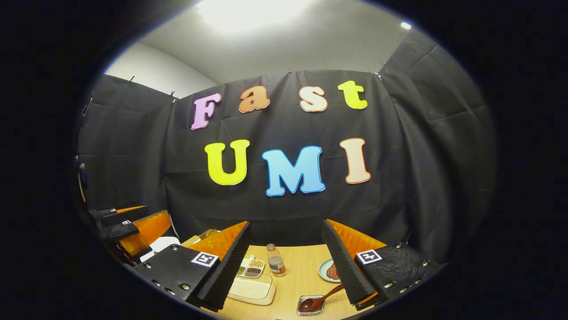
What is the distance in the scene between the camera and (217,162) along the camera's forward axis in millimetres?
831

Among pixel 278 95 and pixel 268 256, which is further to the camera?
pixel 278 95

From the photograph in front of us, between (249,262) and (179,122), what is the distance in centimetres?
113.5

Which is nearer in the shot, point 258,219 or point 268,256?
point 268,256

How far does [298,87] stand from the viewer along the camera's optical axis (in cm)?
87.3

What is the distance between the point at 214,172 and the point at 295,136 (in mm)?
562

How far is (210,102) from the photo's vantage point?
901 mm

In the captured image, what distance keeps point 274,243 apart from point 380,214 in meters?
0.694

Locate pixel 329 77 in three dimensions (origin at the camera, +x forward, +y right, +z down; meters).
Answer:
(0.873, 0.337, -0.742)

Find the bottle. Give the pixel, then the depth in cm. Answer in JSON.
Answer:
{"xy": [276, 266], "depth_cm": 39.4}

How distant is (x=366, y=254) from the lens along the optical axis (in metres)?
0.062

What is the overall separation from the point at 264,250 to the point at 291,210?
0.311 metres

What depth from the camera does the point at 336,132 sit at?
0.804 meters

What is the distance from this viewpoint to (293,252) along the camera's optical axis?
1.988 ft

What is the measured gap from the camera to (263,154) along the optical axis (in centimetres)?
81.9

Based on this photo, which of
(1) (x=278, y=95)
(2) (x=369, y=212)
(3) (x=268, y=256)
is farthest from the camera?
(1) (x=278, y=95)

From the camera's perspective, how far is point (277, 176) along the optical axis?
31.38 inches

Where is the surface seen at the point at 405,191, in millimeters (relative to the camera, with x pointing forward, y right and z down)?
(655, 770, 214)
